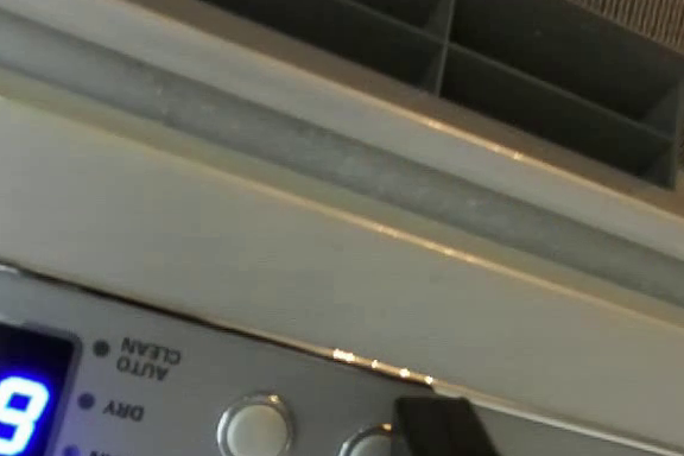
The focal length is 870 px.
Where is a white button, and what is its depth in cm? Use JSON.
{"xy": [258, 424], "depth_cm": 16.7}
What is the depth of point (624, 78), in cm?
25.1
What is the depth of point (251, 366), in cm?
16.5
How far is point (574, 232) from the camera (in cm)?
18.8
